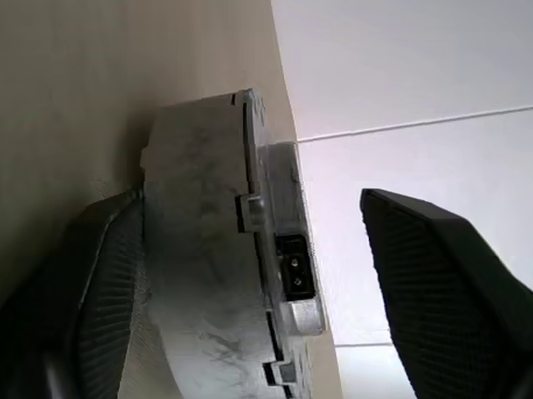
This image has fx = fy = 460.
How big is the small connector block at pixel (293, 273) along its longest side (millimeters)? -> 15 millimeters
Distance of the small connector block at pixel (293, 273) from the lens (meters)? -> 0.106 meters
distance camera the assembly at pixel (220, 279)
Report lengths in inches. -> 3.9 inches
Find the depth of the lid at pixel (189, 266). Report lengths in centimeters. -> 10.2 centimeters
